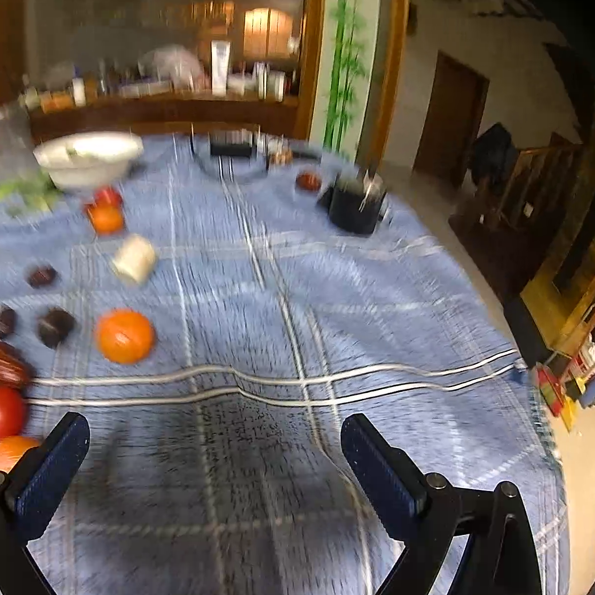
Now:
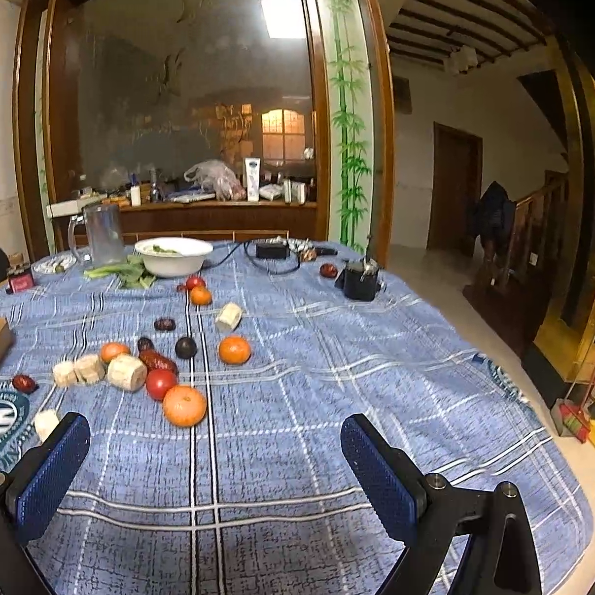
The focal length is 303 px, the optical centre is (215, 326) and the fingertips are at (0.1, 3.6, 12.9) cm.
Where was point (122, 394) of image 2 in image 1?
out of view
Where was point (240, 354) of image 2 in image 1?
[131, 349]
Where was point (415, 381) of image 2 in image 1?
[439, 427]
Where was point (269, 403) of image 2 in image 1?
[171, 464]
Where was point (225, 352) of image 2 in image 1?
[106, 343]
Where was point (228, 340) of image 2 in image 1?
[111, 322]
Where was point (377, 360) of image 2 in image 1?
[382, 375]
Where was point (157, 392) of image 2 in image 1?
out of view
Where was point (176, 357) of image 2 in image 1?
[39, 344]
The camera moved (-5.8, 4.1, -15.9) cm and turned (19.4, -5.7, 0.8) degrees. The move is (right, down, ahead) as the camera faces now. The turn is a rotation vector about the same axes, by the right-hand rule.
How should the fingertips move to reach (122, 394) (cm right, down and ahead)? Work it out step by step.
Match in image 1: out of view, so can't triangulate
Depth ≈ 28.9 cm
Right of the camera ≈ -9.2 cm
Down from the camera ≈ 6.8 cm
Offset = (right, down, depth) - fingertips = (-9.2, 6.8, 28.9) - (0.1, 3.6, 12.9) = (-9.3, 3.2, 16.0) cm
Between the fingers? no
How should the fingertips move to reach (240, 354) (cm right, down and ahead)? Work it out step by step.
Match in image 1: (131, 349)
Lens distortion: small
With the camera's turn undone = (131, 349) rotated by (-19.4, 5.7, -0.8) degrees = (158, 459)
Parallax in y = 459 - 354 = 105 px
Pixels from centre = 459 - 326 = 133 px
Depth = (focal length × move down - pixels from centre × move ahead) / parallax = (303 × 4.1 - 133 × (-15.9)) / 105 = (1242.3 - (-2114.7)) / 105 = 3357 / 105 = 32.0 cm
Right of the camera = (x - centre x) × depth / focal length = (240 - 215) × 32.0 / 303 = 2.6 cm
Down from the camera = (y - centre y) × depth / focal length = (354 - 326) × 32.0 / 303 = 3.0 cm
Offset = (right, down, depth) - fingertips = (2.6, 3.0, 32.0) - (0.1, 3.6, 12.9) = (2.5, -0.6, 19.1) cm
Between the fingers? no
